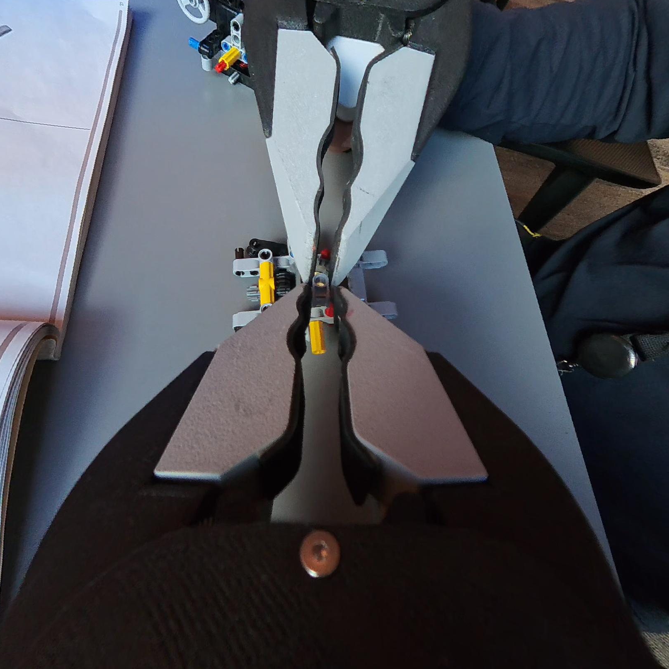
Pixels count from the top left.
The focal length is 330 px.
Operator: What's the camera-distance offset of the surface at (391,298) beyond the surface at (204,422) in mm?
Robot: 137 mm
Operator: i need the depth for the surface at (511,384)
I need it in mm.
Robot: 213 mm
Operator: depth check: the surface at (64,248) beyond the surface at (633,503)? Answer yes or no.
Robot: No
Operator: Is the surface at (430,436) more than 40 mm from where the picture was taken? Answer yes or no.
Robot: Yes
